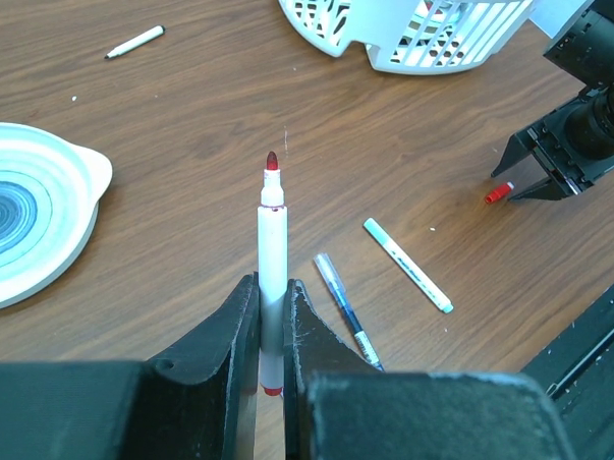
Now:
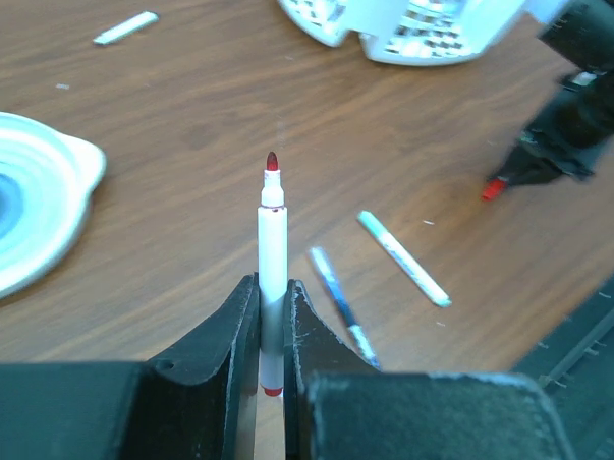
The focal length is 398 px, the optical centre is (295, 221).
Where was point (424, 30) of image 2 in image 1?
[427, 39]
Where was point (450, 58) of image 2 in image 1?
[453, 67]
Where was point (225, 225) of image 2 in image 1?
[231, 232]
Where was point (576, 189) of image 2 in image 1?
[582, 197]
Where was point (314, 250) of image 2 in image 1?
[319, 257]
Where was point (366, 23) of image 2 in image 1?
[368, 34]
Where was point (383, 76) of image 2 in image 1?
[386, 85]
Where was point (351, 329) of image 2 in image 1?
[357, 335]
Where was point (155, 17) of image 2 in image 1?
[163, 31]
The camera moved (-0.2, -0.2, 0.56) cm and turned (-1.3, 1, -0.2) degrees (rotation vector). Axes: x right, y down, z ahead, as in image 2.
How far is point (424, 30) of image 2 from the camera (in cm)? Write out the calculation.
Same point in image 1: (427, 39)
Lens distortion: small
Without the rotation = (427, 39) rotated by (1.3, -1, 0.2) degrees = (421, 29)
Disparity in x = 421 - 424 = -3 px, too small to triangulate
Depth by eye: about 52.2 cm
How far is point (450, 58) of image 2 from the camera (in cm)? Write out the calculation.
Same point in image 1: (453, 67)
Lens distortion: small
Without the rotation = (453, 67) rotated by (1.3, -1, 0.2) degrees = (447, 58)
Disparity in x = 447 - 450 = -3 px, too small to triangulate
Depth by eye: about 53.3 cm
